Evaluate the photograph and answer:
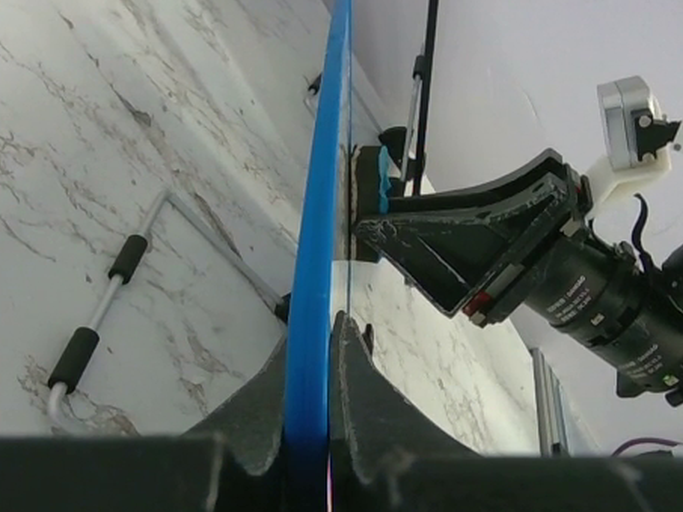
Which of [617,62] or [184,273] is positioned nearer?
[184,273]

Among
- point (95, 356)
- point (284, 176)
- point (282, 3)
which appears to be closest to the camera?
point (95, 356)

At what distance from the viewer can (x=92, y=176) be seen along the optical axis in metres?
0.283

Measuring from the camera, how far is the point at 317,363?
0.295 ft

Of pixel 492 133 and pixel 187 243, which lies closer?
pixel 187 243

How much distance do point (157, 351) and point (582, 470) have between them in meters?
0.260

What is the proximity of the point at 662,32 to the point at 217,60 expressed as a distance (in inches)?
22.98

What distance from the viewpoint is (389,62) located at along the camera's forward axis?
2.695 ft

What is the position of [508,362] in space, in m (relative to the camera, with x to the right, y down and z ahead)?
(0.222, 0.142, 0.794)

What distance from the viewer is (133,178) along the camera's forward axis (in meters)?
0.308

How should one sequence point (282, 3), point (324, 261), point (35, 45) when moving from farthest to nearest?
point (282, 3) → point (35, 45) → point (324, 261)

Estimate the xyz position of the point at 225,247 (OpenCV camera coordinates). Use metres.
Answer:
(-0.070, -0.005, 0.352)

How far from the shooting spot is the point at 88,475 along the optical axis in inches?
1.30

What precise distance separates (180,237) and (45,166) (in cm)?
8.1

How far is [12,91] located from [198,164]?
12.1 centimetres

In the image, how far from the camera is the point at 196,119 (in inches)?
15.23

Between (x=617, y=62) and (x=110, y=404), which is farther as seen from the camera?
(x=617, y=62)

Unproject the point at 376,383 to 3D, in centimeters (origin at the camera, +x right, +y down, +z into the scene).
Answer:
(0.6, 2.1, 10.0)

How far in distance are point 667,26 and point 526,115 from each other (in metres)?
0.192

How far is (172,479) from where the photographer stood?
33 millimetres

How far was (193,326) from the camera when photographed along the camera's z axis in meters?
0.299

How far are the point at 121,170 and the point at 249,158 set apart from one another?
0.135 m

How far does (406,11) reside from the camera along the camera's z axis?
31.08 inches
